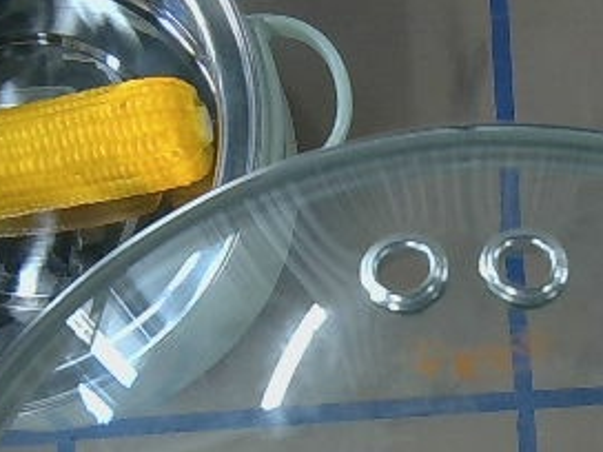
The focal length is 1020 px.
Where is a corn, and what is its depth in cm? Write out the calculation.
Location: (129, 138)
Endpoints: (31, 102), (54, 210)
Size in the image = √((54 - 31)² + (210 - 102)²) = 110 px
Real size ≈ 4.8 cm
Distance = focal length · real size / size in the image = 1020 · 4.8 / 110 = 44.5 cm
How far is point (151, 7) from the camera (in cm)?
46.7
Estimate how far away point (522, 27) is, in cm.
54.5
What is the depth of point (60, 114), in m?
0.446
